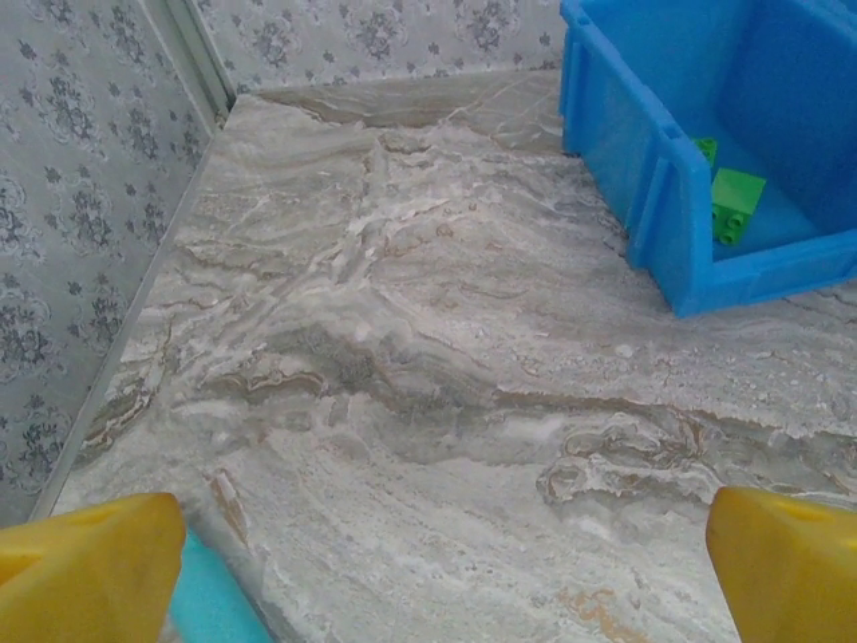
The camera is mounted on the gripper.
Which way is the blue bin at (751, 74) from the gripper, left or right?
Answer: Right.
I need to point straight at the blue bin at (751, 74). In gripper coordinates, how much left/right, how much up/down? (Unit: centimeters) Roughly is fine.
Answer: Right: 24 cm / up: 7 cm.
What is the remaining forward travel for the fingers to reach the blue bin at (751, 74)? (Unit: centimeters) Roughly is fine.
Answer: 37 cm.
